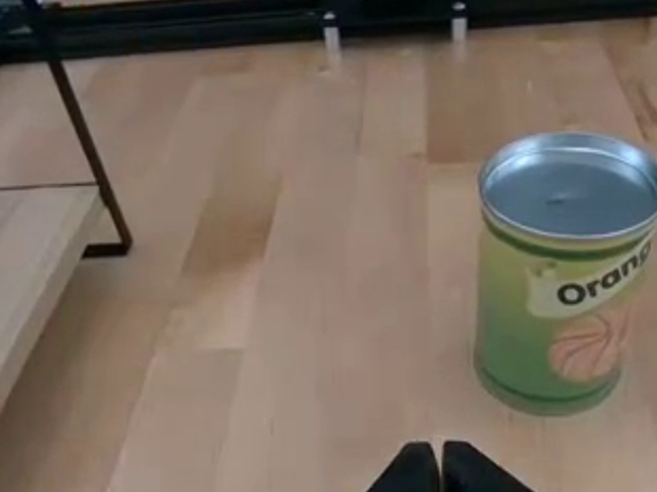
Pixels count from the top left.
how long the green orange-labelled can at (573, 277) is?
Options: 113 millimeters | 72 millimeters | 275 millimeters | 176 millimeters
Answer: 113 millimeters
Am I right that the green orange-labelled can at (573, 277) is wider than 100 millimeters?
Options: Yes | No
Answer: No
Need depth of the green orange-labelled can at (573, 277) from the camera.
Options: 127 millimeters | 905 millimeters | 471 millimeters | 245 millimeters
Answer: 245 millimeters
